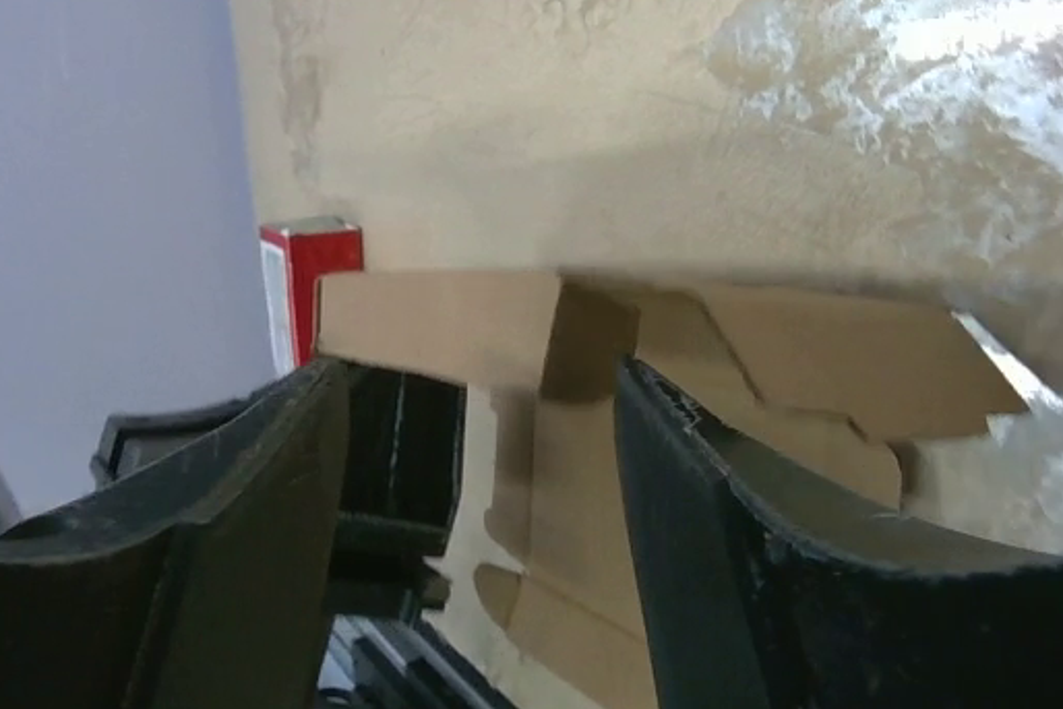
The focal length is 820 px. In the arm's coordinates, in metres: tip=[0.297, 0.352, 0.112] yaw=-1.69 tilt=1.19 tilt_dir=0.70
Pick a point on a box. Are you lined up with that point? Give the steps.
Box: pixel (836, 379)
Spot straight below the gripper: (541, 366)
Offset right in the picture ≈ 0.019 m
Offset up in the picture ≈ -0.007 m
Picture right, in the arm's axes = (cos(yaw), sin(yaw)) = (cos(-1.69), sin(-1.69)) = (-0.119, -0.993)
Picture up, in the arm's axes = (-sin(yaw), cos(yaw)) = (0.993, -0.119)
Move = offset right × picture right + offset up × picture up = 0.019 × (-0.119, -0.993) + (-0.007) × (0.993, -0.119) = (-0.009, -0.018) m
Goal = tip + move = (0.297, 0.352) + (-0.009, -0.018) = (0.288, 0.334) m
Length of the move = √((-0.009)² + (-0.018)²) = 0.02012 m
Lined up (within 0.02 m)? 0.02012 ≥ 0.02, so no
